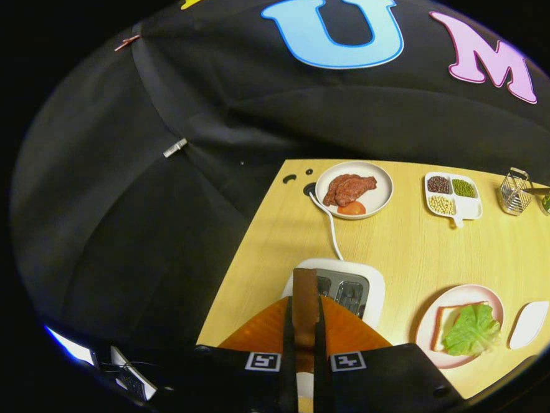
Q: For this image, determine the depth of the toast slice located at (305, 299). Write numbers in words.
A: One hundred eleven millimetres.
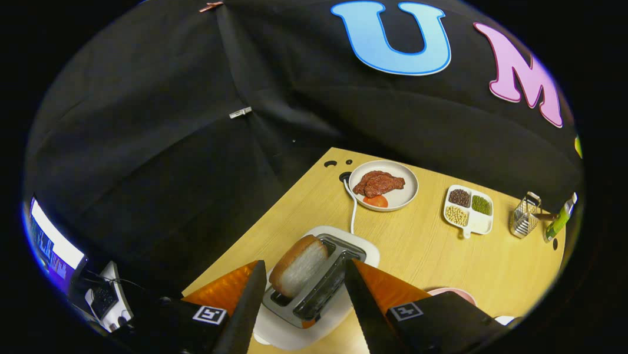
Q: For this image, determine the depth of point (334, 68). Write numbers in words.
A: Five hundred sixteen millimetres.
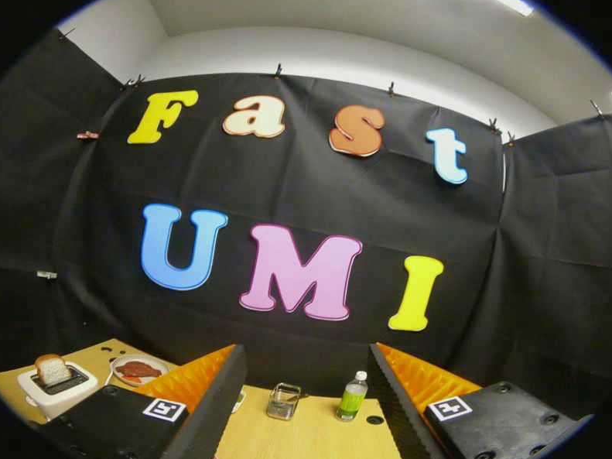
Q: For this image, determine the depth of the white cap located at (360, 376). Write numbers in words.
A: Five hundred thirty-nine millimetres.
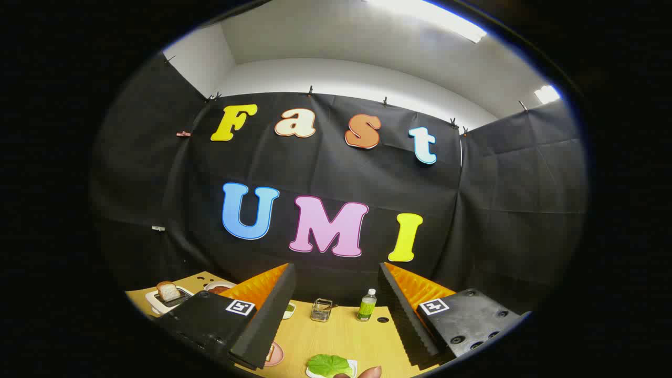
Q: For this image, determine the depth of point (408, 169). Write numbers in words.
A: Eight hundred seventy-nine millimetres.
